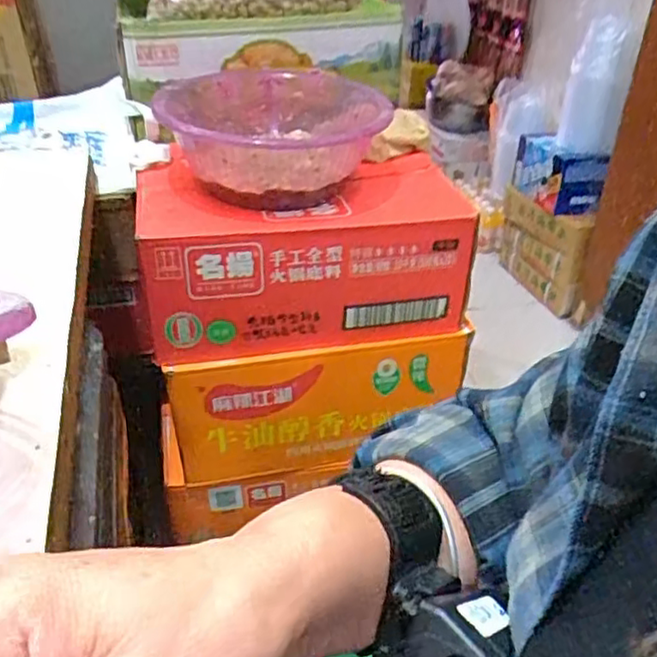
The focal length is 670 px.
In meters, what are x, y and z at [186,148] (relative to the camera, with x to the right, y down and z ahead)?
(-0.193, -0.245, 0.909)

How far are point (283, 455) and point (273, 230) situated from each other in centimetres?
35.5

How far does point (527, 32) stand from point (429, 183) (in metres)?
1.577

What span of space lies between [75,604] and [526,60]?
231.6cm

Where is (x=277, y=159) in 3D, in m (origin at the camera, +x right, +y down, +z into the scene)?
(-0.063, -0.208, 0.823)

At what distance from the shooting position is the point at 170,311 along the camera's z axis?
2.757 feet

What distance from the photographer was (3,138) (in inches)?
43.22

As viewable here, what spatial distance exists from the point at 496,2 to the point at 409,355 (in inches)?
68.56

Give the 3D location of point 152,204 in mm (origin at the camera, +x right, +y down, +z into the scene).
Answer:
(-232, -163, 880)

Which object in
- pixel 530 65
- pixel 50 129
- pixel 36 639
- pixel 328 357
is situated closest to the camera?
pixel 36 639

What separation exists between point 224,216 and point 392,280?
231mm

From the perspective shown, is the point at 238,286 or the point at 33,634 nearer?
the point at 33,634

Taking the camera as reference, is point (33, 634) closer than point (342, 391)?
Yes

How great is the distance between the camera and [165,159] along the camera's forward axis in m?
0.974

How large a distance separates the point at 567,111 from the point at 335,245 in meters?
1.318

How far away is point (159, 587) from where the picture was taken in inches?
6.78

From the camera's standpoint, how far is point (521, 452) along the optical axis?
0.984ft

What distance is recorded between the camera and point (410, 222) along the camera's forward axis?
0.860 m

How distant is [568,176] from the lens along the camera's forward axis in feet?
6.239

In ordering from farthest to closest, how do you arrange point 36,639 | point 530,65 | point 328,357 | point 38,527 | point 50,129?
point 530,65
point 50,129
point 328,357
point 38,527
point 36,639

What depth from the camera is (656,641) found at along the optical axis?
18.5 cm

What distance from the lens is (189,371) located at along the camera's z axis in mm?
892

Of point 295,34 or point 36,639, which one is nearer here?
point 36,639
